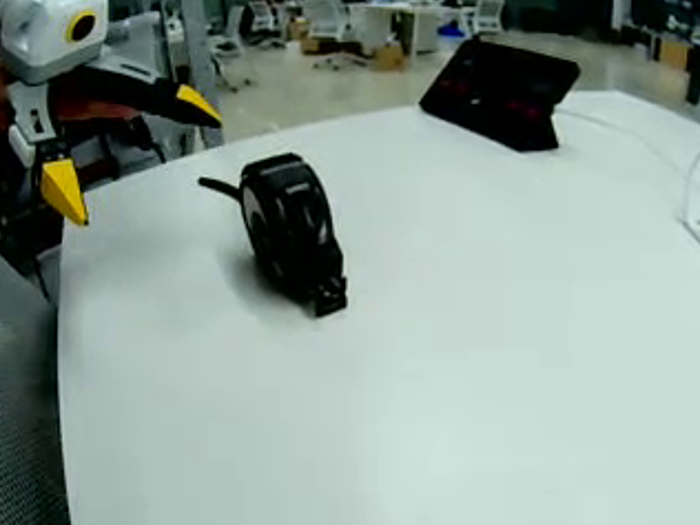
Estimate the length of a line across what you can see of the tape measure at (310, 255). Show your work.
Physical size ≈ 11.9 cm
Endpoints: (248, 165), (345, 306)
Size in pixels = sqrt((345 - 248)^2 + (306 - 165)^2) = 171 px
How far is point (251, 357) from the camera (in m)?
0.279
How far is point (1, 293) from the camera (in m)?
0.298
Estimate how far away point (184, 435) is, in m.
0.238
